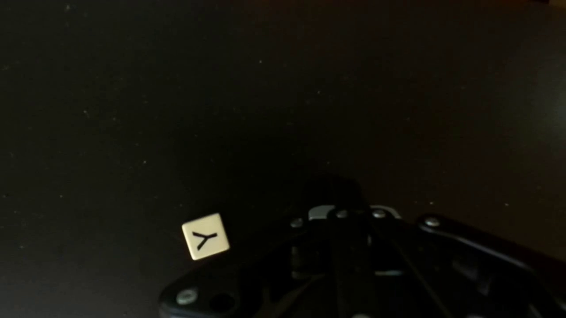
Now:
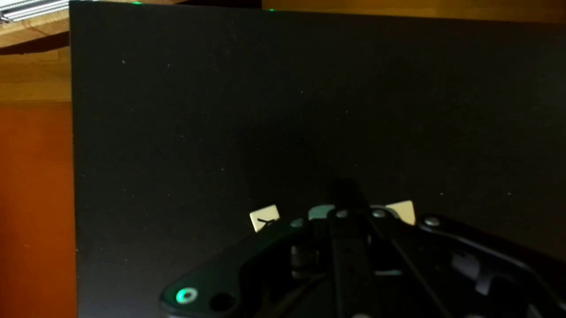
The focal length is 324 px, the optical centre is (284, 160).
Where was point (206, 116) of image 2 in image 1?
[125, 87]
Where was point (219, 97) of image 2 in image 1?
[145, 62]
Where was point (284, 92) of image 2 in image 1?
[237, 62]
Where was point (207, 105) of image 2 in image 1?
[127, 72]
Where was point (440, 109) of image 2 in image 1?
[430, 99]
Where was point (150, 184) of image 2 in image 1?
[34, 181]
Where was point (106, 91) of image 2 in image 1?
out of view
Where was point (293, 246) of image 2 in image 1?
on the gripper
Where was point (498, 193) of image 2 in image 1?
[492, 204]
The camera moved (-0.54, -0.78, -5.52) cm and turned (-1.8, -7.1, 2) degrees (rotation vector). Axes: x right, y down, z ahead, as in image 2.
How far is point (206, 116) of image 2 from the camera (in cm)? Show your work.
Same point in image 1: (125, 87)
Lens distortion: small
Corrected for the turn = (125, 87) rotated by (1.8, 7.1, -2) degrees = (169, 85)
Disparity in x = 169 − 206 = -37 px
Pixels from centre = 169 − 284 = -115 px
Depth = (focal length × move right − pixels from centre × move ahead) / disparity = (324 × (-0.54) − (-115) × (-5.52)) / (-37) = (-174.96 − 634.8) / (-37) = -809.76 / (-37) = 21.9 cm
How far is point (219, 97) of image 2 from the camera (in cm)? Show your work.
Same point in image 1: (145, 62)
Lens distortion: small
Corrected for the turn = (145, 62) rotated by (1.8, 7.1, -2) degrees = (186, 59)
Disparity in y = 59 − 97 = -38 px
Pixels from centre = 59 − 160 = -101 px
Depth = (focal length × move down − pixels from centre × move ahead) / disparity = (324 × (-0.78) − (-101) × (-5.52)) / (-38) = (-252.72 − 557.52) / (-38) = -810.24 / (-38) = 21.3 cm
